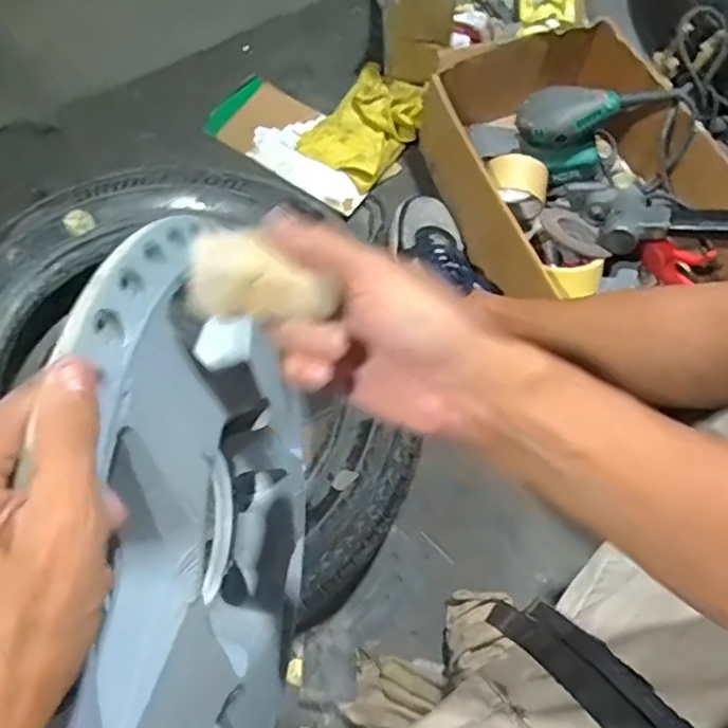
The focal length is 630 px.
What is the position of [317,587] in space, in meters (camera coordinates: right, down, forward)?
(-0.042, 0.206, 0.581)

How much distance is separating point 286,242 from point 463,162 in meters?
0.511

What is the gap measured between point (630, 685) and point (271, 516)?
265 millimetres

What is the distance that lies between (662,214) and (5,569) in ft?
2.558

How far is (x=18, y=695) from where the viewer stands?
18.0 centimetres

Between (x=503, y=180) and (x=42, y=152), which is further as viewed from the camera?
(x=42, y=152)

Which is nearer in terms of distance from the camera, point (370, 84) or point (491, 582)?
point (491, 582)

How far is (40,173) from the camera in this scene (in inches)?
37.15

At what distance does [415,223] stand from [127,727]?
0.650 metres

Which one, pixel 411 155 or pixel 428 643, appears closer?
pixel 428 643

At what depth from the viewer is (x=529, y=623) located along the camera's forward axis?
483mm

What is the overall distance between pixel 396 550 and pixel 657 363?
0.350 meters

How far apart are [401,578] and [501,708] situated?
0.296 meters

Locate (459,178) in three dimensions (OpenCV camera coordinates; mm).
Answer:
(117, -227, 771)

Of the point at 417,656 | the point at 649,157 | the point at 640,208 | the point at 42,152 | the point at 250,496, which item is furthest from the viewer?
the point at 42,152

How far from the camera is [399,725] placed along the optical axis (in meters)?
0.644

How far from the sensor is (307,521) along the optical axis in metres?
0.576

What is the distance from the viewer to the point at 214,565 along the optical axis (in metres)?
0.440

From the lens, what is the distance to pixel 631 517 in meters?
0.301

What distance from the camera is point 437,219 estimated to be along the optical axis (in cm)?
80.0

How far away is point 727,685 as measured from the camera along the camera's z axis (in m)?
0.369

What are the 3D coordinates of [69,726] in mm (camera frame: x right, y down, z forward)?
(-109, 134, 234)

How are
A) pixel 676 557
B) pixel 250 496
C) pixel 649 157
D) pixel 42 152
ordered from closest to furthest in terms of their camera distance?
pixel 676 557 < pixel 250 496 < pixel 649 157 < pixel 42 152
